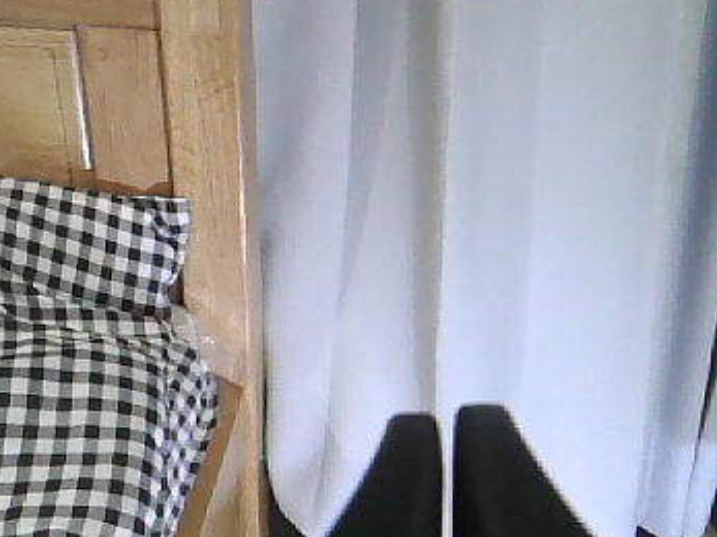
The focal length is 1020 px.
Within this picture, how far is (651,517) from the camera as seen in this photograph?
4.236ft

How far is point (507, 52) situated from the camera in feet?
2.894

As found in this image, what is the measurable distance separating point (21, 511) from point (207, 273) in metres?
0.297

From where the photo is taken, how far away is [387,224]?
98.5 centimetres

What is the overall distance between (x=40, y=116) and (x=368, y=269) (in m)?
0.330

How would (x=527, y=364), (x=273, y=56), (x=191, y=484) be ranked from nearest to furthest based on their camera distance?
1. (x=191, y=484)
2. (x=273, y=56)
3. (x=527, y=364)

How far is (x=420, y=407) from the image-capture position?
40.33 inches

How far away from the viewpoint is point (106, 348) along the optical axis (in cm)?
78.2

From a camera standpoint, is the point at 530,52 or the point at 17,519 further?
the point at 530,52

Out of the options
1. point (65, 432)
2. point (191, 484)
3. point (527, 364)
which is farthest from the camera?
point (527, 364)

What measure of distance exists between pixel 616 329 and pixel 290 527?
415mm

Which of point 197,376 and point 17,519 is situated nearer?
point 17,519

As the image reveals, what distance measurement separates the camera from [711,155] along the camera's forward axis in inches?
40.42

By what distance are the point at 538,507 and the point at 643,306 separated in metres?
0.935

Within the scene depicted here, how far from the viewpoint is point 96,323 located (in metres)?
0.845

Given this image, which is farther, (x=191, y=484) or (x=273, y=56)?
(x=273, y=56)

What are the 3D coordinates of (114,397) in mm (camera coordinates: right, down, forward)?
(-171, 91, 749)

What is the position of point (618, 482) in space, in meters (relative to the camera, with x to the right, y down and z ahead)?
(0.275, 0.226, 1.072)

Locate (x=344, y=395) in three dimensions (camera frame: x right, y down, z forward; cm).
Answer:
(-1.3, 12.8, 104.3)

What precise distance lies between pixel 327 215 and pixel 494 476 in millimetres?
902

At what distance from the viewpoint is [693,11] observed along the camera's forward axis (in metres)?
0.868

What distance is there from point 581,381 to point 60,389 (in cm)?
52.0

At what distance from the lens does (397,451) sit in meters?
0.107
